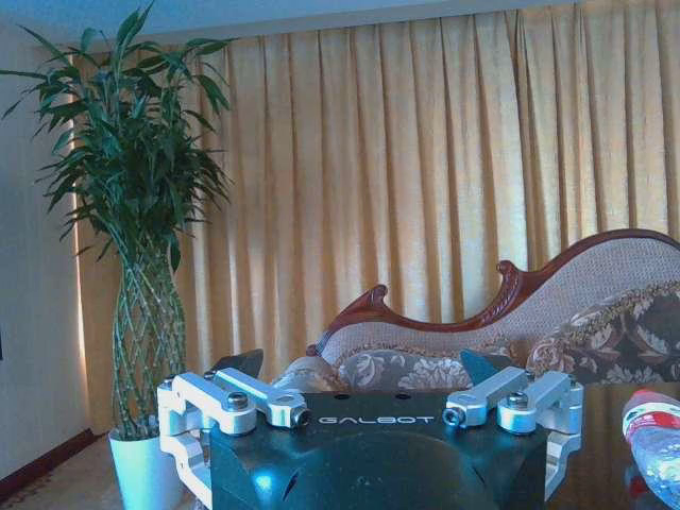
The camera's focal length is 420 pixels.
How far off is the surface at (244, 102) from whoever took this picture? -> About 246 cm
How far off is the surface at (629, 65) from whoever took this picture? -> About 230 cm
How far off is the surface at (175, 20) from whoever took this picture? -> About 215 cm
